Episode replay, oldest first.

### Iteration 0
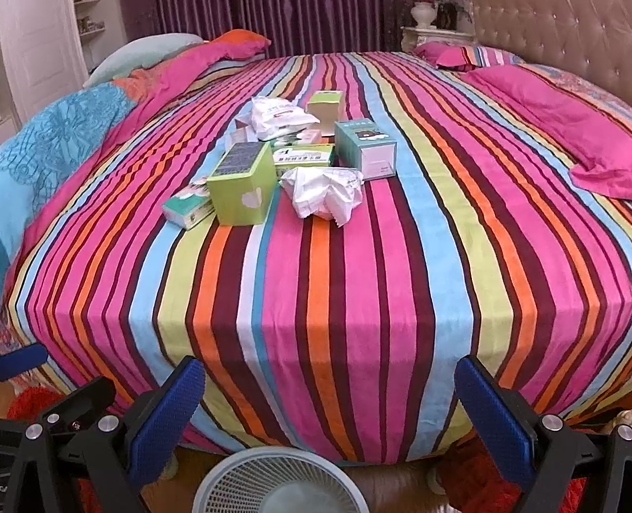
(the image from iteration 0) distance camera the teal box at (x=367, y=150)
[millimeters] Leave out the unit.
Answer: 311

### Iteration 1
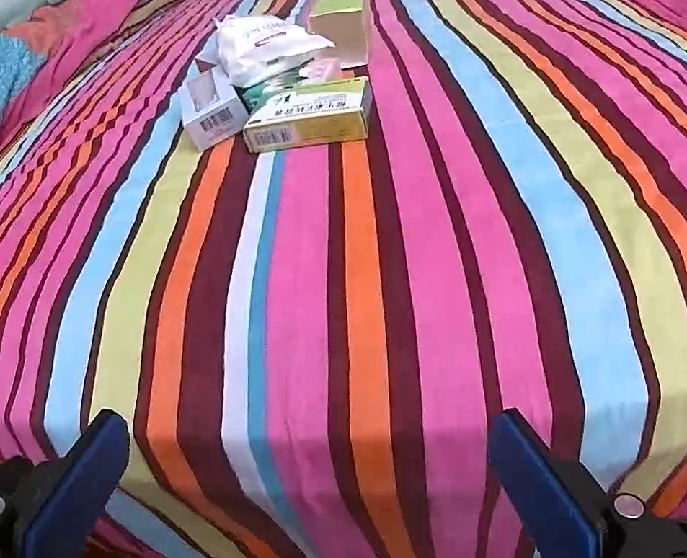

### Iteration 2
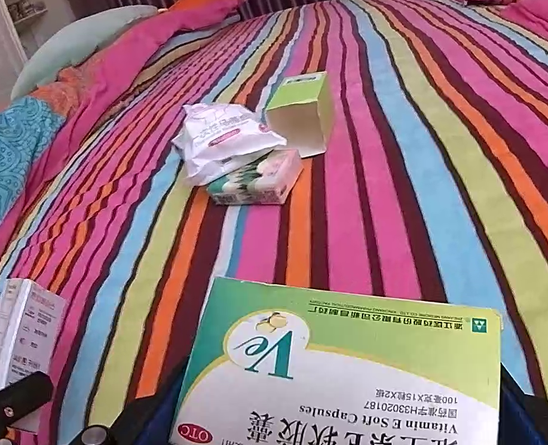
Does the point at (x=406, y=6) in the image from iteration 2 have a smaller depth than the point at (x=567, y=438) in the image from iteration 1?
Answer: No
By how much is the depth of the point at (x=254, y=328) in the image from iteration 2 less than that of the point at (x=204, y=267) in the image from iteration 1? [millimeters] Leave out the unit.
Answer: 137
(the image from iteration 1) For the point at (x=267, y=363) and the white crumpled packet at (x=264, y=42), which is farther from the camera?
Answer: white crumpled packet at (x=264, y=42)
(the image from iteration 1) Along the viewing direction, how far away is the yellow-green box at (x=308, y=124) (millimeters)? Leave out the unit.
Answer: 281
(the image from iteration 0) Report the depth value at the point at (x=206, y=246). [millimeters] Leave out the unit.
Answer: 289
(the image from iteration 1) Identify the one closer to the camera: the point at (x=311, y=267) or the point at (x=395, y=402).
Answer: point at (x=395, y=402)
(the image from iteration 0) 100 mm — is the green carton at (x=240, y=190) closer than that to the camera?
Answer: No
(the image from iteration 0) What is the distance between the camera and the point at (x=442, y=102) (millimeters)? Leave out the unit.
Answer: 573
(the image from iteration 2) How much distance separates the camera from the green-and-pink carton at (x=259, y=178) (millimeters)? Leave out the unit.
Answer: 298
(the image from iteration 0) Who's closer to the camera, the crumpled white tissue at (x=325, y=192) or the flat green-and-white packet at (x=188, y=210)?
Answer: crumpled white tissue
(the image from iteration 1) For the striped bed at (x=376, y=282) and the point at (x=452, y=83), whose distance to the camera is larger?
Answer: point at (x=452, y=83)
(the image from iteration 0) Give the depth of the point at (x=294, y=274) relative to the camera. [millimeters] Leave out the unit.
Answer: 253
